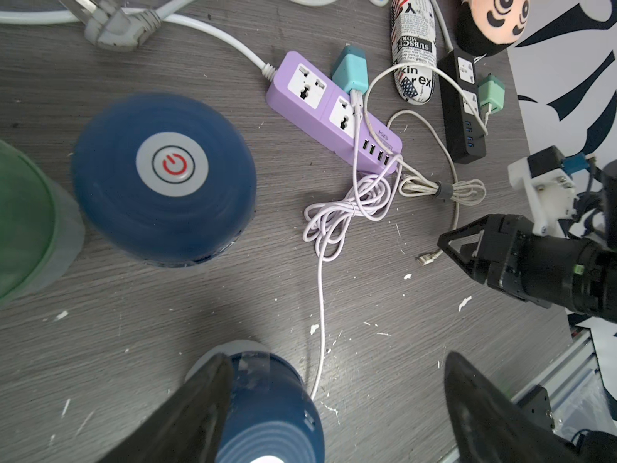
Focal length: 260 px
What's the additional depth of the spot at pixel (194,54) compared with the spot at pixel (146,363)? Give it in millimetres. 37
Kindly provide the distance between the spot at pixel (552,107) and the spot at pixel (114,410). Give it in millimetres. 784
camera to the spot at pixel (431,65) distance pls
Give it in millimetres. 323
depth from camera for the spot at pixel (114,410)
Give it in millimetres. 202
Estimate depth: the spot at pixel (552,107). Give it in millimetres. 481
